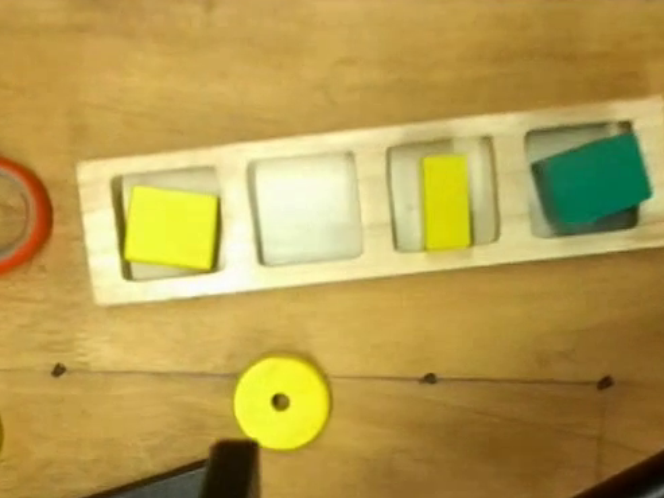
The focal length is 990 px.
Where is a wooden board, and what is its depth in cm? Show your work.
Location: (520, 241)
Edges: (369, 129), (385, 277)
Apparent span = √((385 - 369)² + (277 - 129)²) = 149 px
True span ≈ 5.4 cm
Distance = focal length × true span / apparent span = 990 × 5.4 / 149 = 35.9 cm
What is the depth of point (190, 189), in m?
0.367
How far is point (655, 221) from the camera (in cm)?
36.0
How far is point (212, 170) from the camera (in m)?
0.366
